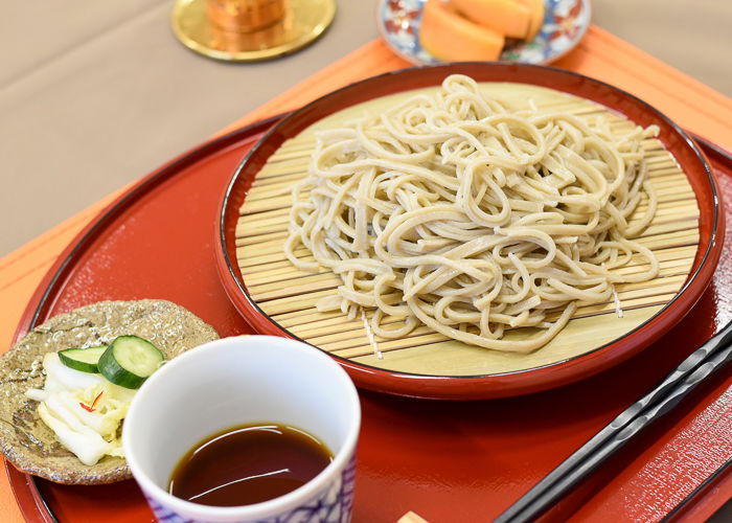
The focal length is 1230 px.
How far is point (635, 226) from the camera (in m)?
0.580
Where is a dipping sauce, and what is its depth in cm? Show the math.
Location: (248, 465)
Edge pixels: (168, 482), (327, 449)
Apparent span = √((327 − 168)² + (482 − 449)²) = 162 px
Actual span ≈ 6.1 cm
Distance = focal length × actual span / apparent span = 1230 × 6.1 / 162 = 46.3 cm
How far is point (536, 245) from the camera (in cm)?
55.9
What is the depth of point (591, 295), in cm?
54.0
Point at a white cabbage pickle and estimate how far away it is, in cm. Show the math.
Location: (82, 410)
Edge pixels: (43, 359), (122, 456)
Apparent span = √((122 − 43)² + (456 − 359)²) = 125 px
Actual span ≈ 5.2 cm
Distance = focal length × actual span / apparent span = 1230 × 5.2 / 125 = 51.2 cm
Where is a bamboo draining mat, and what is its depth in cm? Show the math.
Location: (421, 341)
Edge pixels: (239, 266), (694, 250)
Apparent span = √((694 − 239)² + (266 − 250)²) = 455 px
Actual span ≈ 20.9 cm
Distance = focal length × actual span / apparent span = 1230 × 20.9 / 455 = 56.5 cm
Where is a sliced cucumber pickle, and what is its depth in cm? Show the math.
Location: (130, 361)
Edge pixels: (99, 368), (162, 354)
Apparent span = √((162 − 99)² + (368 − 354)²) = 65 px
Actual span ≈ 2.7 cm
Distance = focal length × actual span / apparent span = 1230 × 2.7 / 65 = 51.1 cm
